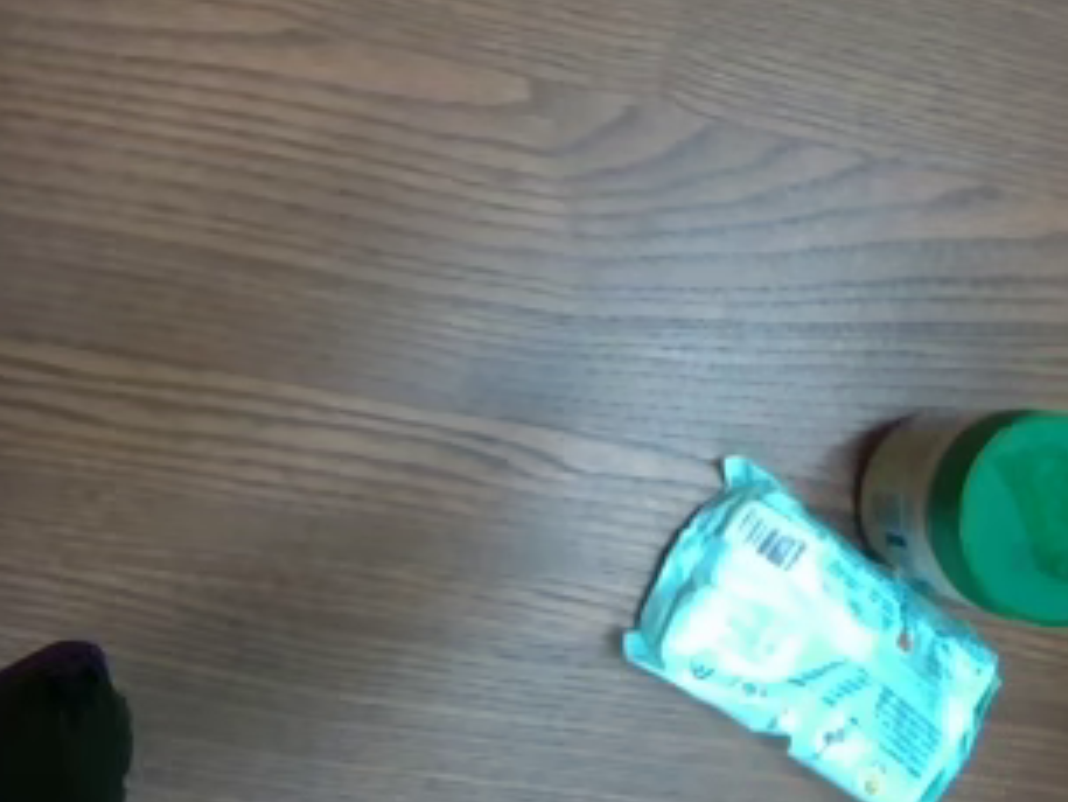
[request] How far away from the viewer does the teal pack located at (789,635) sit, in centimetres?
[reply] roughly 38.4 centimetres
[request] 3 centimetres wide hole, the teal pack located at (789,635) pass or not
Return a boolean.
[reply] false
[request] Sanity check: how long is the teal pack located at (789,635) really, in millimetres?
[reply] roughly 120 millimetres
